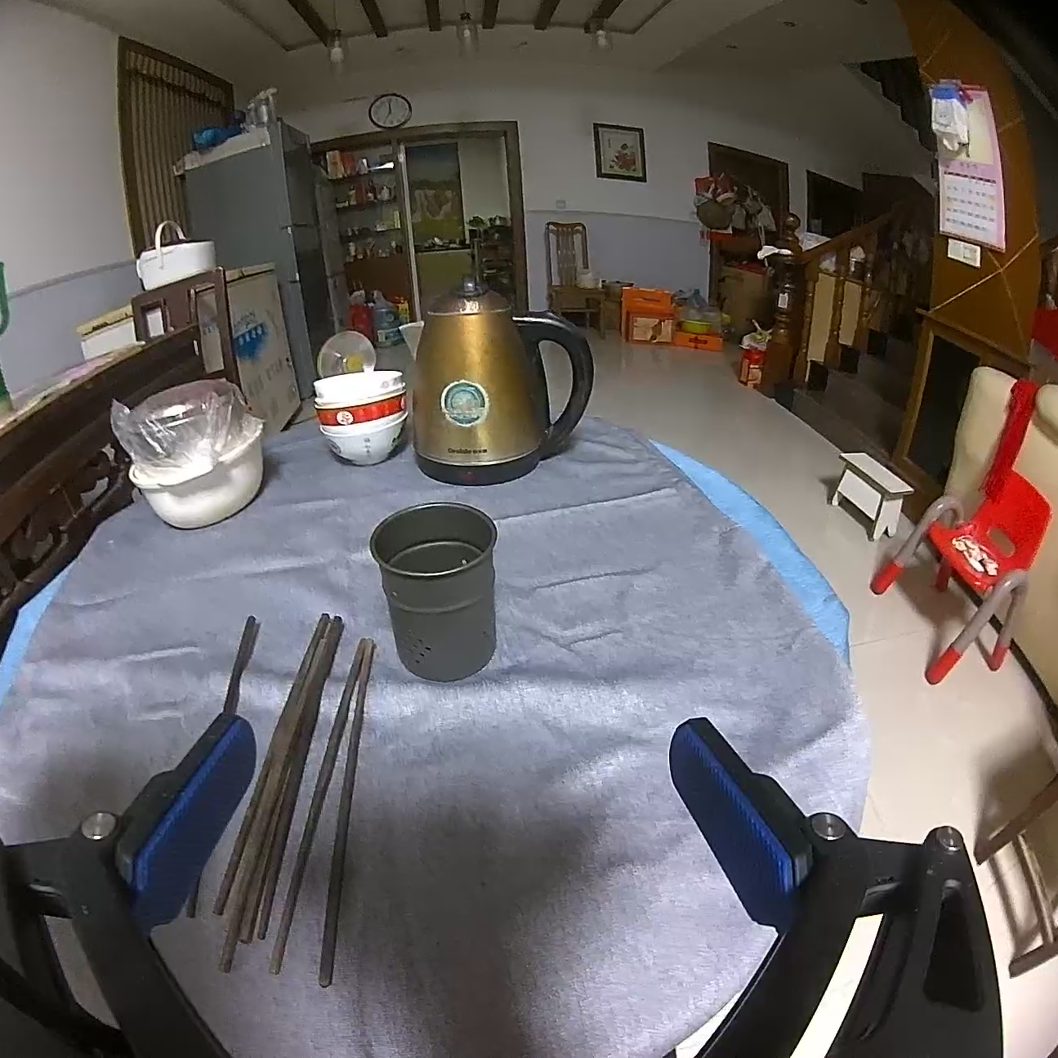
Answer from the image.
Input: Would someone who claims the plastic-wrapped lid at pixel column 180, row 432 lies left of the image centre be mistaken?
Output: No.
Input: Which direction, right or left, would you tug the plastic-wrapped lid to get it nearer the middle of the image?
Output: Right.
